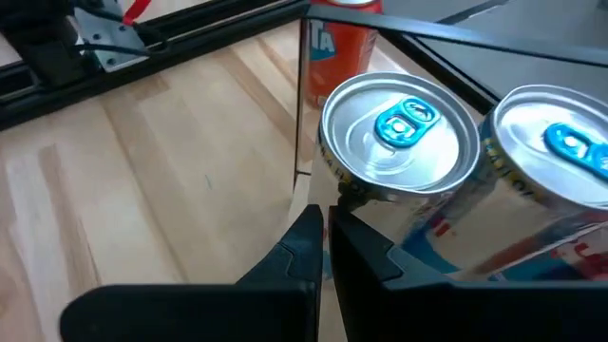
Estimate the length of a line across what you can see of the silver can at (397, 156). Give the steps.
Real size ≈ 4.9 cm
Endpoints: (318, 128), (463, 179)
Size in the image = √((463 − 318)² + (179 − 128)²) = 154 px
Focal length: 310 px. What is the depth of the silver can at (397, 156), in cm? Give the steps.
Distance from the camera = focal length × real size / size in the image = 310 × 4.9 / 154 = 9.9 cm
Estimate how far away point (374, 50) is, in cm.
40.4
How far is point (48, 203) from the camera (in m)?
0.274
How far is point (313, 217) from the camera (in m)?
0.092
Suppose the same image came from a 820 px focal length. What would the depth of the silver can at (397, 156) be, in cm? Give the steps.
Distance from the camera = focal length × real size / size in the image = 820 × 4.9 / 154 = 26.1 cm
